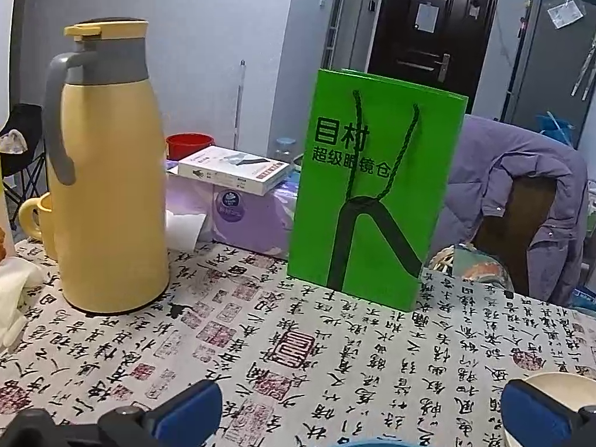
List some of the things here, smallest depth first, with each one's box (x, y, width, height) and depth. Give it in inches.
1. yellow thermos jug: [43, 19, 126, 296], 13.7 in
2. green paper bag: [288, 70, 179, 241], 19.0 in
3. yellow mug: [18, 193, 39, 68], 20.3 in
4. white box: [178, 146, 114, 50], 21.6 in
5. purple tissue pack: [210, 170, 89, 90], 23.0 in
6. purple jacket: [430, 115, 158, 190], 43.4 in
7. red bowl: [166, 133, 48, 28], 104.9 in

